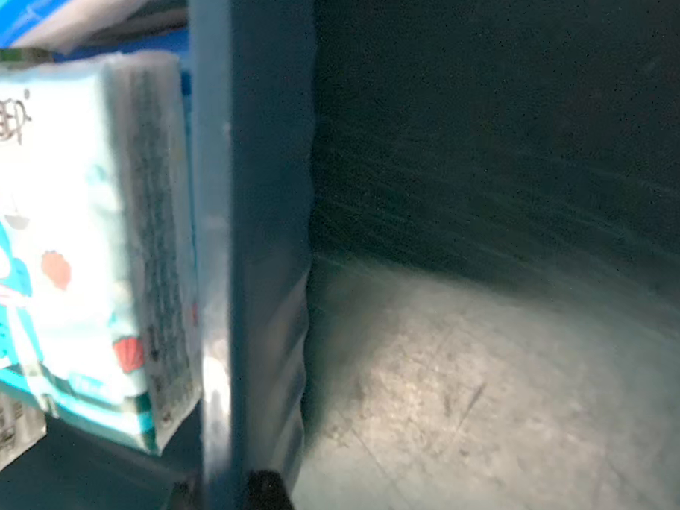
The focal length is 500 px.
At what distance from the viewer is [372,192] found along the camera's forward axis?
12.4 centimetres

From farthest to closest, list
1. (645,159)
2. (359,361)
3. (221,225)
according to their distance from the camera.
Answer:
(359,361), (645,159), (221,225)

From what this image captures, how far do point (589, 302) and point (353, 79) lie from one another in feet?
0.21

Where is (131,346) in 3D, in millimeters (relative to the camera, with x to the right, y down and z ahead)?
(-39, 16, 89)

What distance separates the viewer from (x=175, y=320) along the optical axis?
97 millimetres

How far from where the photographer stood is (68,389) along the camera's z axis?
0.10 metres

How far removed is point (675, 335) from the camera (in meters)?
0.12

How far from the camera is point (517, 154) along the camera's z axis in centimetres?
11.3

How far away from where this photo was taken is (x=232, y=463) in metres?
0.07

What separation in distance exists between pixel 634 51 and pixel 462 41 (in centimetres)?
2.8

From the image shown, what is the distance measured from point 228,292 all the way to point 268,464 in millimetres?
43

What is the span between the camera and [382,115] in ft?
0.39

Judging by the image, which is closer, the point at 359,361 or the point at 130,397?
the point at 130,397

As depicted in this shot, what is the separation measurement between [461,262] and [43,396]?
9.8 cm

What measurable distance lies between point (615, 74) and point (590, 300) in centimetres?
4.1

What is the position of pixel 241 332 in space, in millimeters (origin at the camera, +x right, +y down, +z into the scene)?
(-14, 10, 71)

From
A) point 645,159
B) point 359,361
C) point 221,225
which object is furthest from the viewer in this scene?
point 359,361

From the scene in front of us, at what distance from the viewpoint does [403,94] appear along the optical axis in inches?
4.56

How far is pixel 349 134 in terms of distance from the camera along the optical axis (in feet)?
0.40

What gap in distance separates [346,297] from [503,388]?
0.127ft

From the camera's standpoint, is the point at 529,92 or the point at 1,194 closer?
the point at 1,194

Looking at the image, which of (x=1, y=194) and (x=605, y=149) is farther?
(x=605, y=149)

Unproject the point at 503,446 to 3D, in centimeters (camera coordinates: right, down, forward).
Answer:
(3.5, 4.1, 13.3)
